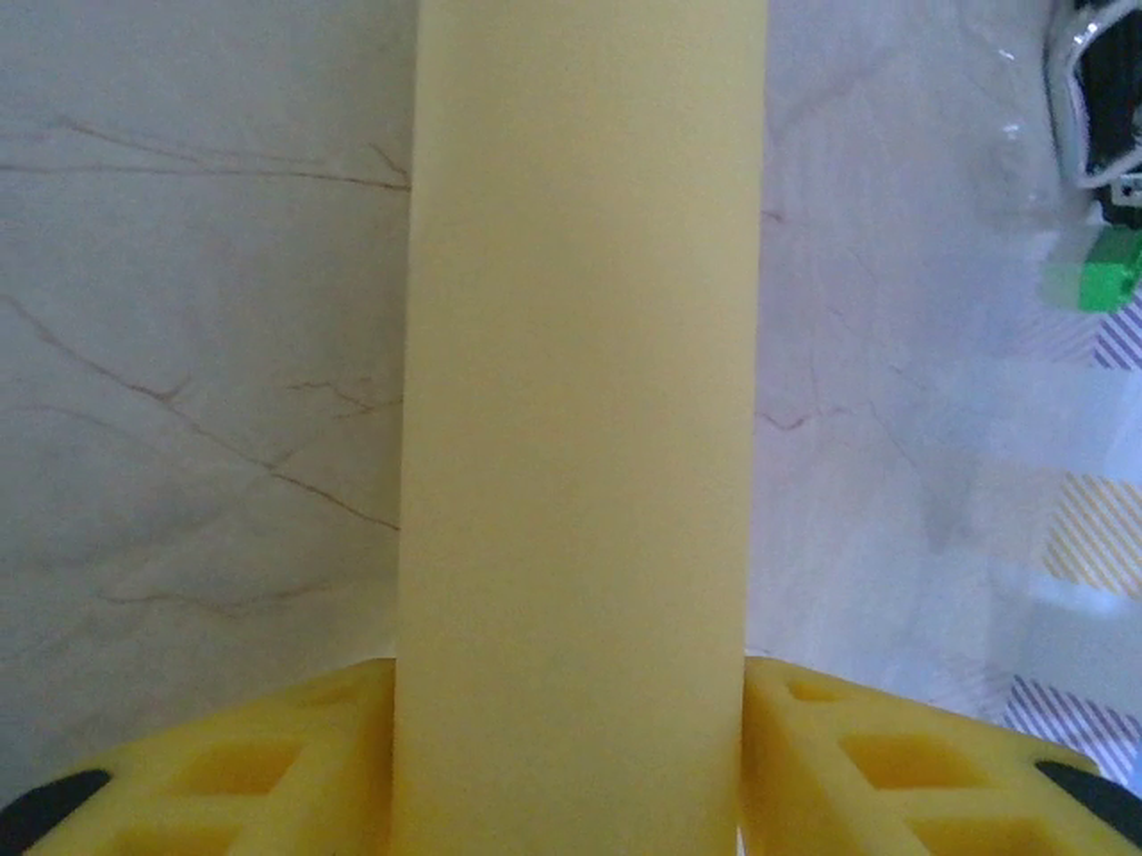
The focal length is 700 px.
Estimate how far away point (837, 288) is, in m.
0.18
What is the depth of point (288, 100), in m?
0.08
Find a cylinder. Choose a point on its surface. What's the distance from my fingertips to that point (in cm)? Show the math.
Where the fingertips would meet: at (566, 695), depth ≈ 9.3 cm
Cylinder: at (589, 159), depth ≈ 6.8 cm
Forward = object depth - fingertip depth = 6.8 - 9.3 = -2.5 cm
Right of the fingertips ≈ 0.2 cm
Down from the fingertips ≈ -6.2 cm
Straight-line distance = √(forward² + right² + down²) = √((-2.5)² + 0.2² + (-6.2)²) = 6.7 cm
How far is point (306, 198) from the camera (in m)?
0.08
